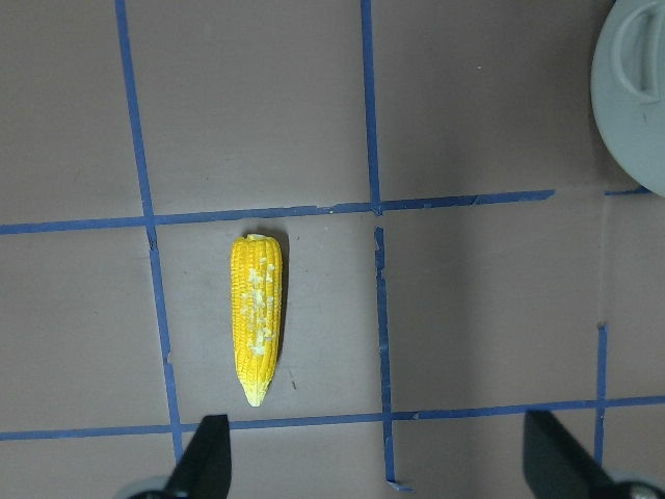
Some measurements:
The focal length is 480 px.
sideways move needed to align with the corn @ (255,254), in centimetres? A rough figure will do. -> From here, 9 centimeters to the left.
Is the corn still farther away than 50 centimeters along the line the tool tip is pointing? Return a boolean. -> False
